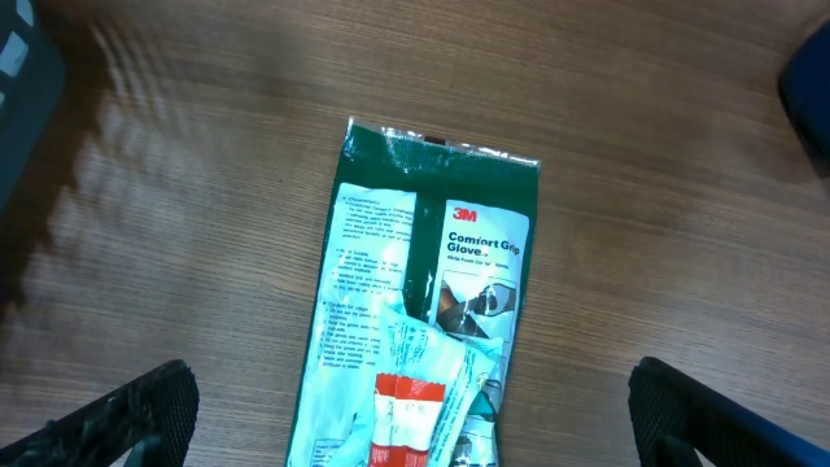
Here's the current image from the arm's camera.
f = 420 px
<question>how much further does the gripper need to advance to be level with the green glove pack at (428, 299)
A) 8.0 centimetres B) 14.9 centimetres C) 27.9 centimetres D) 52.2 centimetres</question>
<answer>B</answer>
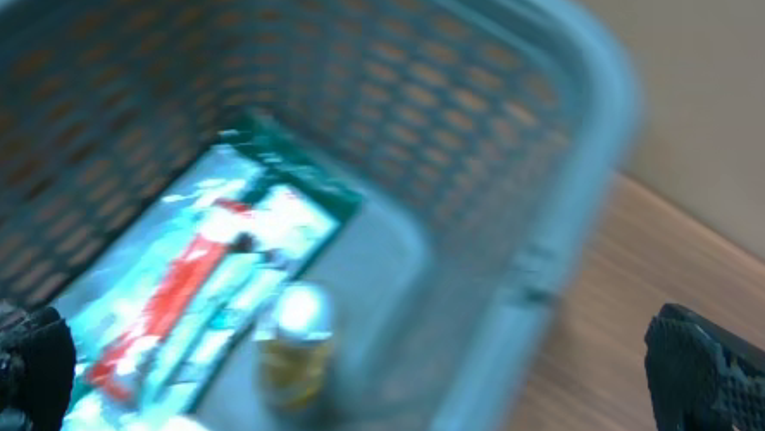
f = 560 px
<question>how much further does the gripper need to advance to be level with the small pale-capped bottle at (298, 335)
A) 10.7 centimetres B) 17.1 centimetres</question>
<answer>B</answer>
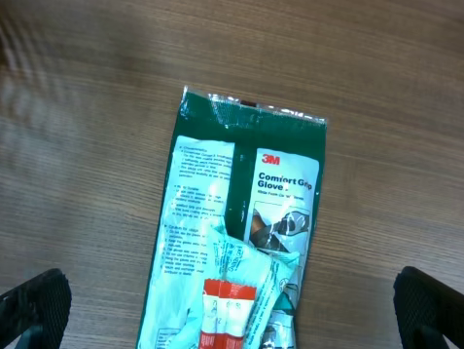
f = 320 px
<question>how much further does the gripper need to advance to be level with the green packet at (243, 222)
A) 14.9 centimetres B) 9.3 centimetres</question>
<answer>A</answer>
